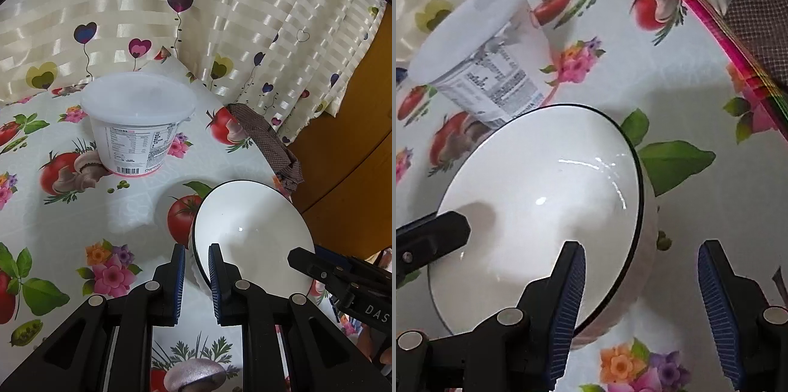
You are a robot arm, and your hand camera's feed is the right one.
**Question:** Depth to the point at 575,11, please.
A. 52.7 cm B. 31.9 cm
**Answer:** B

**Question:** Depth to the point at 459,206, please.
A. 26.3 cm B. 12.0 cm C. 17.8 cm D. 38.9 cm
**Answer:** C

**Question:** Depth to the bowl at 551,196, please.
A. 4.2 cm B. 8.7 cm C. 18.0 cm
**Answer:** C

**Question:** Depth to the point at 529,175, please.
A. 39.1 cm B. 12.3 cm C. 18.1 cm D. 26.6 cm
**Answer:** C

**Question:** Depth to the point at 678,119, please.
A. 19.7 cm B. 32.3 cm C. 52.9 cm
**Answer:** A

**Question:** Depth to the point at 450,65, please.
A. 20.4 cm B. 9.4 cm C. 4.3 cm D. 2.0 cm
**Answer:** A

